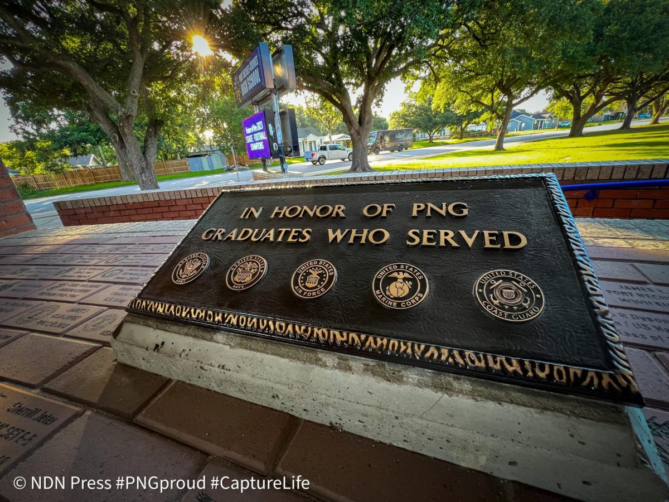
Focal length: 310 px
Is the engraved brick located at (98, 327) at less than 950 mm from the camera?
Yep
How far into the scene is the bronze plaque located at (405, 278), counting from the camera (mm)? A rough figure will do.
512 mm
What depth does the camera see point (432, 303) at (mm)? A rough figure will do.
496 mm
Estimate, in the real 3D scene, the distance from the bronze plaque located at (405, 278) to the engraved brick located at (98, 327). Give it in mm. A rough figure will do.
625 mm
Please report the distance between the lens and point (289, 337). Give it in mm. A rough figure will do.
505 mm
Work out how far point (352, 352) is from the camera's viewpoint. Give it in mm. A rough figure will do.
488 mm
